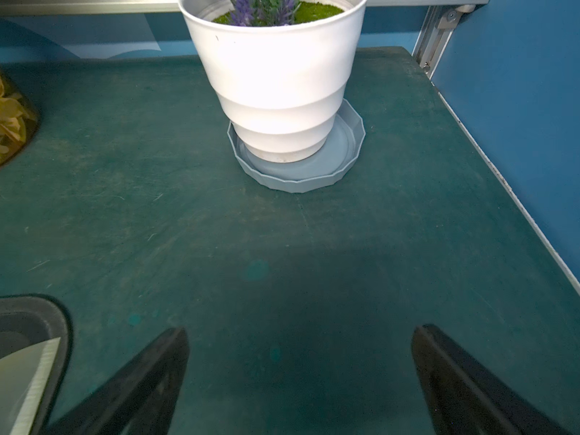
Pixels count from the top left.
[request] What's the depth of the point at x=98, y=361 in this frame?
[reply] 15.9 cm from the camera.
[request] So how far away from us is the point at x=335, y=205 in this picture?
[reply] Approximately 22.9 cm.
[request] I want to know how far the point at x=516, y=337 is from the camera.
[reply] The camera is 17.3 cm from the point at x=516, y=337.
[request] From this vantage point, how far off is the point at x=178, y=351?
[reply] It's roughly 8.9 cm from the lens.
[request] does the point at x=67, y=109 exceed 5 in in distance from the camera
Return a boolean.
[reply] True
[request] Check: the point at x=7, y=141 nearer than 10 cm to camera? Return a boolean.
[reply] False
